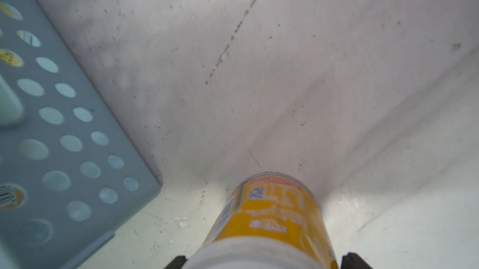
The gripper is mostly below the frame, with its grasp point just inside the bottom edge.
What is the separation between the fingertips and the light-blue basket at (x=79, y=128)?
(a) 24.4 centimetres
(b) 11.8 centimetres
b
